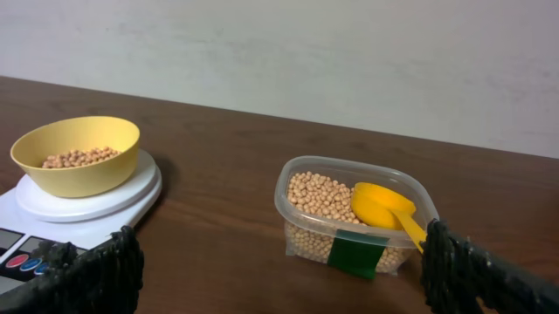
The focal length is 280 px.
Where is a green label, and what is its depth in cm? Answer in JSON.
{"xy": [354, 257], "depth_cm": 27.2}
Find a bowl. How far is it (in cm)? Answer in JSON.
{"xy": [84, 133], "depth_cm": 34.5}
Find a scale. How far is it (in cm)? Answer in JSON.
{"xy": [45, 218], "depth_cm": 28.2}
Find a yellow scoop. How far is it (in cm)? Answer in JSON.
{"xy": [383, 208], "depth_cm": 27.1}
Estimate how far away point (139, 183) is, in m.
0.330
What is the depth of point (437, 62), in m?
0.537
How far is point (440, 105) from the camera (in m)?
0.577
